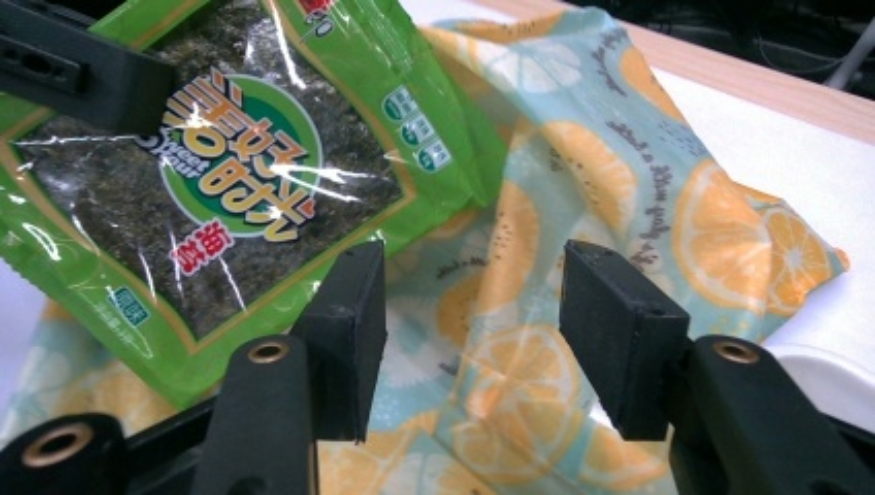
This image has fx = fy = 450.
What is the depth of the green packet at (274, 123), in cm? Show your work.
Physical span ~ 14.7 cm
Edges: (37, 283), (416, 29)
Span in pixels = sqrt((416 - 37)**2 + (283 - 29)**2) = 456 px
Distance from the camera = focal length * physical span / span in pixels = 450 * 14.7 / 456 = 14.5 cm
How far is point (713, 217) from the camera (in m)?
0.134
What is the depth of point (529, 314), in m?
0.168
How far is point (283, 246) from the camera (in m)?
0.151
